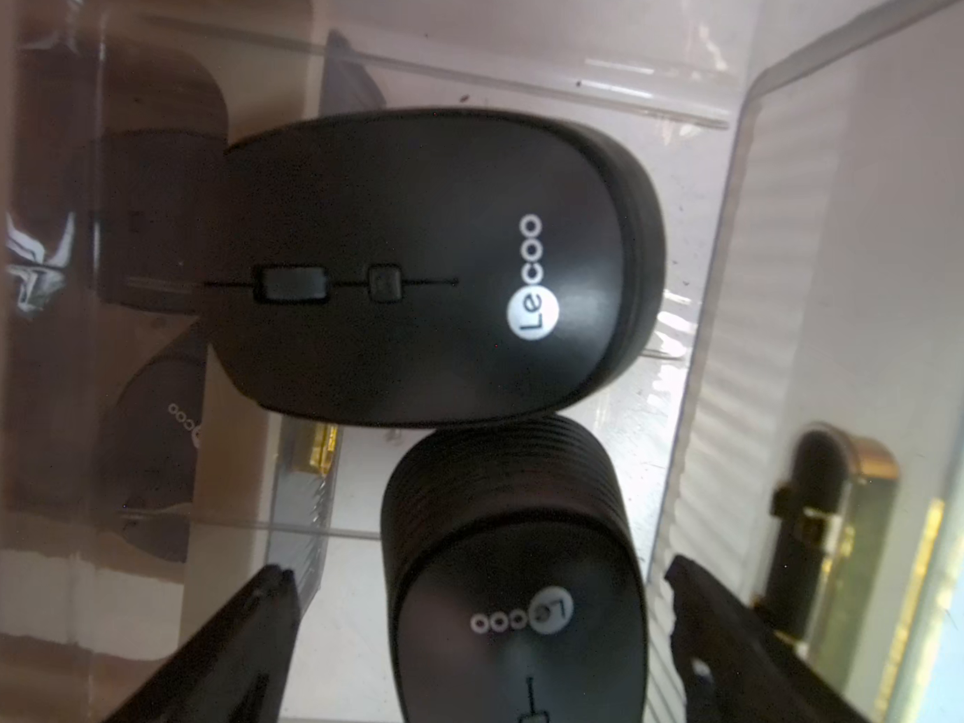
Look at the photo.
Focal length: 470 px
Query: From the wrist camera's point of view, how high or low is the black oval mouse at (435, 265) relative to the gripper's aim? Answer in inches.
Result: up by 2.3 inches
Query: L/R offset to the black oval mouse at (435, 265) from the tips? Answer in inches.
Result: left by 0.3 inches
Query: With 0.4 inches more along my pointing direction, would I still be short of the black oval mouse at (435, 265)? True or false?
Result: true
